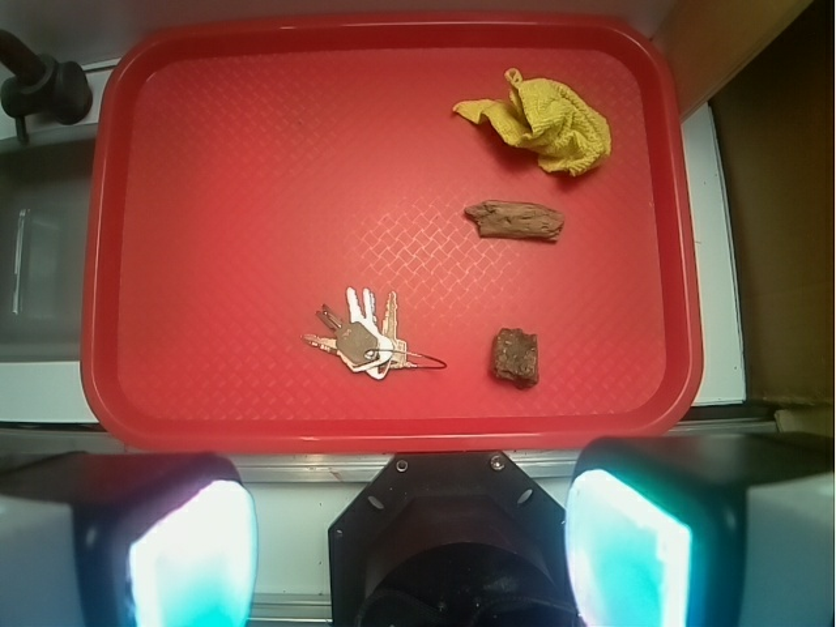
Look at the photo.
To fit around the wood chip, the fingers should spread 0.026 meters.
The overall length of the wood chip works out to 0.067 meters.
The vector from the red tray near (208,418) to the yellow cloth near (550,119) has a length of 0.297 meters.
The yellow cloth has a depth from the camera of 0.266 meters.
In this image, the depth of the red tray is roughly 0.289 meters.
